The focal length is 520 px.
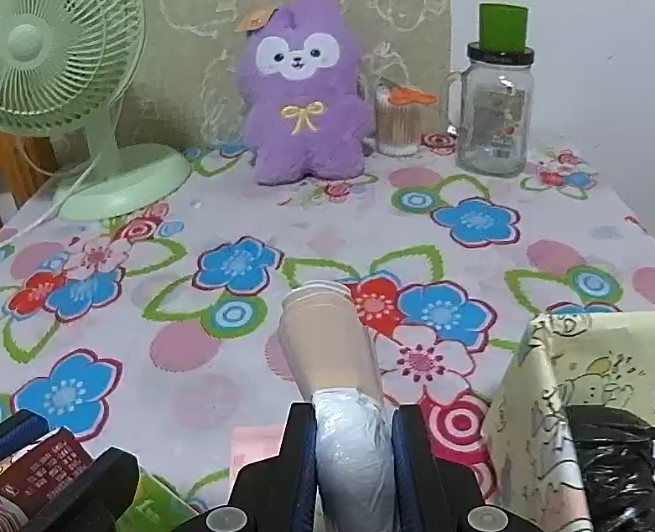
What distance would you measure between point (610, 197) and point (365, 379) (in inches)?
19.26

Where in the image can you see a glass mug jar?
(495, 111)

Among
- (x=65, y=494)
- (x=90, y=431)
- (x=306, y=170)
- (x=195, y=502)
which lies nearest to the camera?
(x=65, y=494)

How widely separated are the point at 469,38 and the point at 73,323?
0.55 m

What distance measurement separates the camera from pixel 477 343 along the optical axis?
0.33 m

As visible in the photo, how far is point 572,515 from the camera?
13.0cm

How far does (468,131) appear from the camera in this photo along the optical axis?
1.720 ft

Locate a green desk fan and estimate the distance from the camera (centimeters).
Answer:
(42,43), 37.4 centimeters

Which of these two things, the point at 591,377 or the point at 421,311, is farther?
the point at 421,311

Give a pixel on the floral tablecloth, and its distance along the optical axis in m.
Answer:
(222, 304), 0.386 m

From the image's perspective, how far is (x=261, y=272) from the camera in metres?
0.42

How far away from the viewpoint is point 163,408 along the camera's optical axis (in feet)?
1.00

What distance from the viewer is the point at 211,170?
60.1 cm

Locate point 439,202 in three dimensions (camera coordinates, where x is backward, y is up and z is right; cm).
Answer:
(-49.5, 6.3, 10.8)

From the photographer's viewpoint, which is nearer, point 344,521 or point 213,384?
point 344,521

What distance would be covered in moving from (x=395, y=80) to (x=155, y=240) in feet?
1.18

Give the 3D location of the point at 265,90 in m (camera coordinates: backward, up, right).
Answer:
(-0.528, 0.188, -0.067)

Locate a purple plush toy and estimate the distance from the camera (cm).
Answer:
(307, 93), 51.7 cm

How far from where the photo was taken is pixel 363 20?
0.58m

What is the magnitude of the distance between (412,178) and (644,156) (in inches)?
16.33

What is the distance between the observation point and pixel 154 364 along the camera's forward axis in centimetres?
33.7
